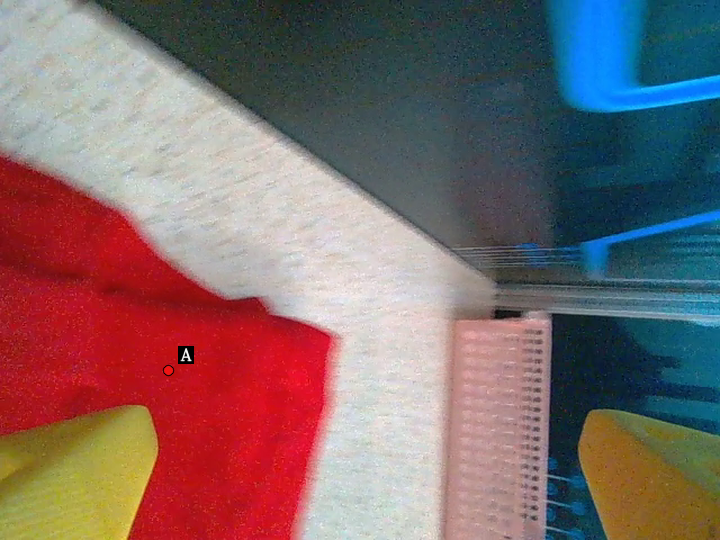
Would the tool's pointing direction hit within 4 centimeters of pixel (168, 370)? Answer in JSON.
{"result": false}
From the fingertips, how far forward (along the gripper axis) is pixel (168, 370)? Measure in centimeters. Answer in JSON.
{"result_cm": 4.7}
